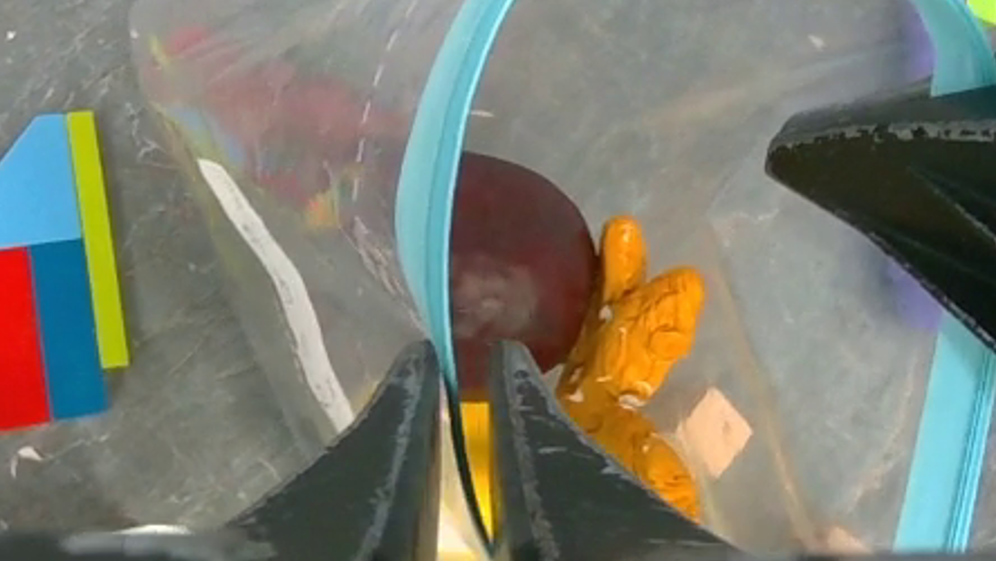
[request] Where does the bag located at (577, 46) sit laterally compared with the fingertips? (Unit: mm) No need to be exact. Digits only. Use signs: + is right.
[reply] 53
[request] Along the approach direction, how far must the gripper still advance to reach the bag? (Unit: mm) No need to be exact. Digits only.
[reply] 296
